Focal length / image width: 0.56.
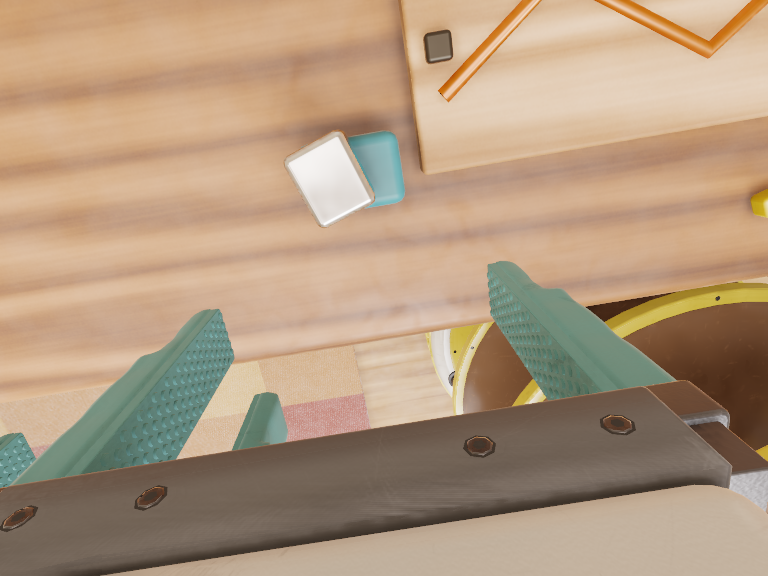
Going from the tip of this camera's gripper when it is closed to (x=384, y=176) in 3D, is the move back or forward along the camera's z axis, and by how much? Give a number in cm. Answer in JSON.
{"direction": "forward", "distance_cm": 11.8}

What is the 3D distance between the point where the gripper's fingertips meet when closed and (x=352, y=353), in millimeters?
1081

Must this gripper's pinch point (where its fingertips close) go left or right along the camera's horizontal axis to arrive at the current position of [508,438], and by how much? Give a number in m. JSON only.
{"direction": "right", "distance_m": 0.030}

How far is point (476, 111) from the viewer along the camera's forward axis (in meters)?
0.304

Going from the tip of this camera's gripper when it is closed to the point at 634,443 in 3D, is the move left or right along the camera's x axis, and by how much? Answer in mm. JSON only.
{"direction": "right", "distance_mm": 46}

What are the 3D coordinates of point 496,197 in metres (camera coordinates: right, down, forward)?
(0.088, -0.071, 0.345)

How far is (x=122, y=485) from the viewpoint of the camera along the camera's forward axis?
0.071m

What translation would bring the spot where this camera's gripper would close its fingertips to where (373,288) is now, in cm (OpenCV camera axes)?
(0.2, -1.0, 18.2)

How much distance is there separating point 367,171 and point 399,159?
0.078ft

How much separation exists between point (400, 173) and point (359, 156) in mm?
31

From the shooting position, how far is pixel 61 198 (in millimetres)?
333

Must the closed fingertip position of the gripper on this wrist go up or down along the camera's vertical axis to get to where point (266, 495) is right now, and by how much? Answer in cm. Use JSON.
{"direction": "down", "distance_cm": 2.0}

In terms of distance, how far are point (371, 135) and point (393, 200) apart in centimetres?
4.6

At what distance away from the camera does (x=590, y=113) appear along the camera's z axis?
307 mm

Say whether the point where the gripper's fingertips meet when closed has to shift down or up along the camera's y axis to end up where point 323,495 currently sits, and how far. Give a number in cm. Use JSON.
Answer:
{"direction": "down", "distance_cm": 1.9}

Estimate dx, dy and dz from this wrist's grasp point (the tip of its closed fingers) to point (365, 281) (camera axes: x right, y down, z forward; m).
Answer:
(-0.004, -0.016, 0.180)

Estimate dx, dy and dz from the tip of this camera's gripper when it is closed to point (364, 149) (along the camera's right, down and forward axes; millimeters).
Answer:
(-2, -103, 112)

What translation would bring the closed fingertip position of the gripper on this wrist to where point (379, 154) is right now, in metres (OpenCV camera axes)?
(0.008, -0.100, 0.113)

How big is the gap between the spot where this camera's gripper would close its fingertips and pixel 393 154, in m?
0.153

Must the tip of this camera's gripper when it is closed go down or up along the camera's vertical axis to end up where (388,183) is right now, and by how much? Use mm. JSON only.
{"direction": "up", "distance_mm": 82}
